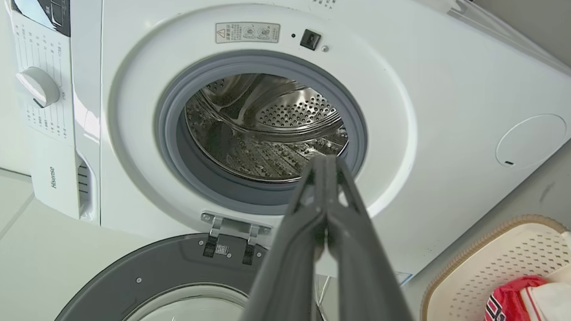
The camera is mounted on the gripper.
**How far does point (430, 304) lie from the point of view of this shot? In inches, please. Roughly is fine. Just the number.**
21

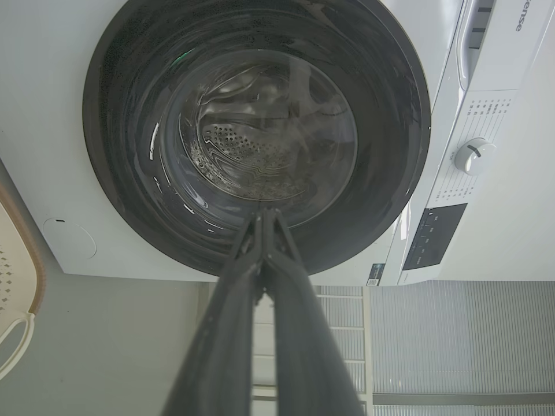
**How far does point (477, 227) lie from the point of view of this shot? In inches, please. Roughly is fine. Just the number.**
22

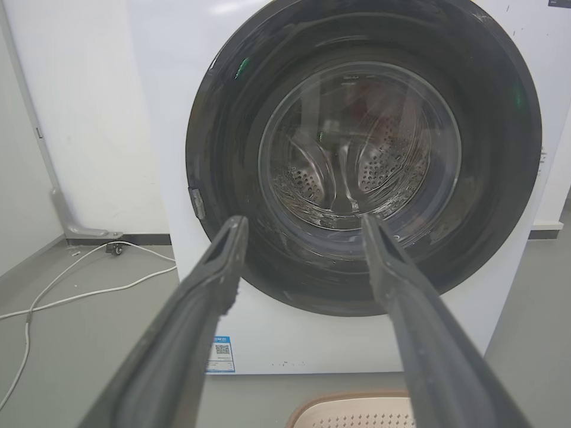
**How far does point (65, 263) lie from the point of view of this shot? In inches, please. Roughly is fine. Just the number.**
45

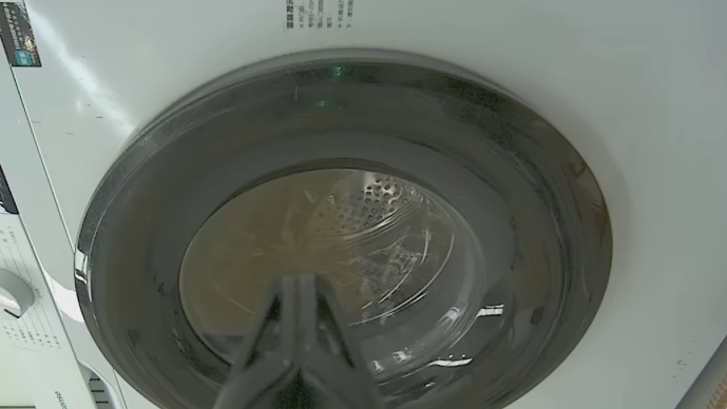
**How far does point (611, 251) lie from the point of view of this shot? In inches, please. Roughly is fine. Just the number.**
19

